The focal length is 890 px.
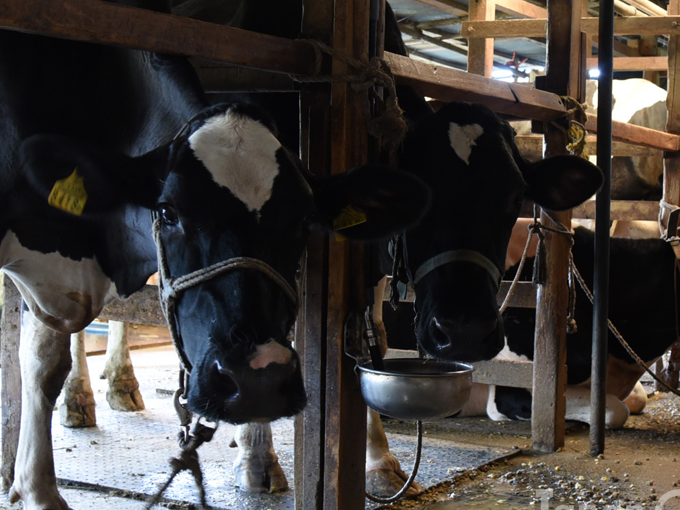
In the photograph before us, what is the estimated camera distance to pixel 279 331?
2.29 metres

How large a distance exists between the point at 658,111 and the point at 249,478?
5.57m

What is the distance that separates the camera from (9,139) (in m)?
2.87

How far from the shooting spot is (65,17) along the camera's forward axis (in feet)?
7.06

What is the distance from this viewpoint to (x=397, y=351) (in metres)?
4.78

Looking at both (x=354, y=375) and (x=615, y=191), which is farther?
(x=615, y=191)

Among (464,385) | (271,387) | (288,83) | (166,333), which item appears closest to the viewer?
(271,387)

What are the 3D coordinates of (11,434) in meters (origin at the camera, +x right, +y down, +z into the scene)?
(-1.35, 0.73, 3.65)

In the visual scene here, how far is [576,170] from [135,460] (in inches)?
90.8

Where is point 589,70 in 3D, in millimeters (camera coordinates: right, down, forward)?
(2730, -2012, 9727)

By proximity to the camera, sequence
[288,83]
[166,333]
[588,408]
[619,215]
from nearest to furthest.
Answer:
1. [288,83]
2. [588,408]
3. [619,215]
4. [166,333]

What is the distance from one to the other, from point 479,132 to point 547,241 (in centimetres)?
116

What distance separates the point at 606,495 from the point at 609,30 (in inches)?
83.4

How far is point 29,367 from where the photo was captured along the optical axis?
3359mm

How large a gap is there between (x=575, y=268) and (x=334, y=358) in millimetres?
2087

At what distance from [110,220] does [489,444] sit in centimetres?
235

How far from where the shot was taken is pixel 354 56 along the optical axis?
2.79 meters

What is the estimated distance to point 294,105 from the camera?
3.72 metres

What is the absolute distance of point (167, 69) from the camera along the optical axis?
2820 millimetres

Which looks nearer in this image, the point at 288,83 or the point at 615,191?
the point at 288,83

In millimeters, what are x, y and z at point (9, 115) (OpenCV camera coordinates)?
(-1072, -452, 2894)

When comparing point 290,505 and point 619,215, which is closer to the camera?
point 290,505

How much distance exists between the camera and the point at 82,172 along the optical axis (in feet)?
7.82
